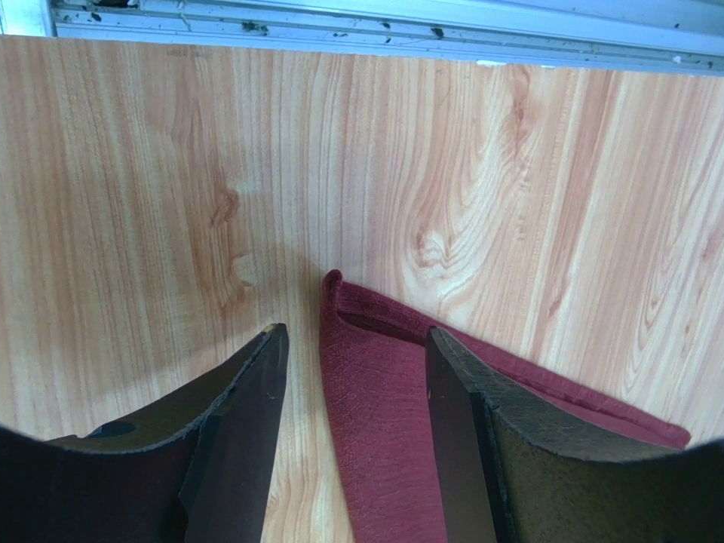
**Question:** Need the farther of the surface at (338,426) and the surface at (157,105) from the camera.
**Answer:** surface at (338,426)

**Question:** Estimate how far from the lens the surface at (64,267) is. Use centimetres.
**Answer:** 12.2

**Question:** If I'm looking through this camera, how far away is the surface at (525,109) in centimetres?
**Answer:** 19.2

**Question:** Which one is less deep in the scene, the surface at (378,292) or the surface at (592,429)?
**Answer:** surface at (592,429)

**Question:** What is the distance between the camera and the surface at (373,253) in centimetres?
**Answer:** 17.5

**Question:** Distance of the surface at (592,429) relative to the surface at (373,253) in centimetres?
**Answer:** 10.8

